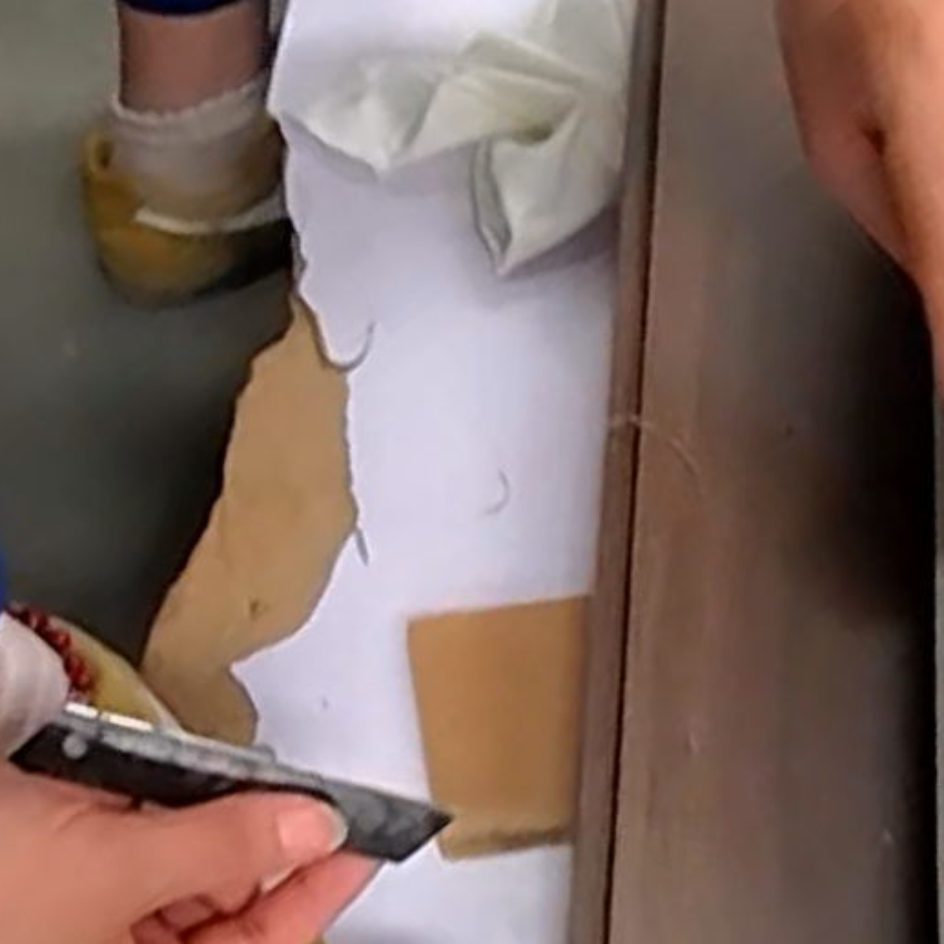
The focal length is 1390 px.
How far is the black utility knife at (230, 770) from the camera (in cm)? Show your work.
Edges: (32, 734), (436, 840)
Real span across the view ≈ 9.9 cm
Apparent span = √((436 − 32)² + (840 − 734)²) = 418 px
Depth = focal length × real span / apparent span = 1390 × 9.9 / 418 = 32.9 cm
